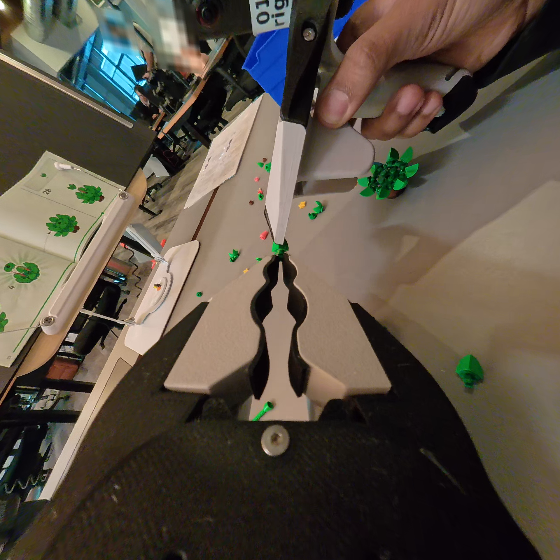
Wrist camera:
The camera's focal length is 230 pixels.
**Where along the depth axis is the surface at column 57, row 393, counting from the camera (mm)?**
3296 millimetres.

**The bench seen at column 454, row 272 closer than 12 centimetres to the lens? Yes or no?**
No.

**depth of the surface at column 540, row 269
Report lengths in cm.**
12.7 centimetres.

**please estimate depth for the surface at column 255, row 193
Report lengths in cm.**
39.0 centimetres.

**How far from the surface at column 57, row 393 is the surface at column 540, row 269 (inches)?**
189.7 inches.

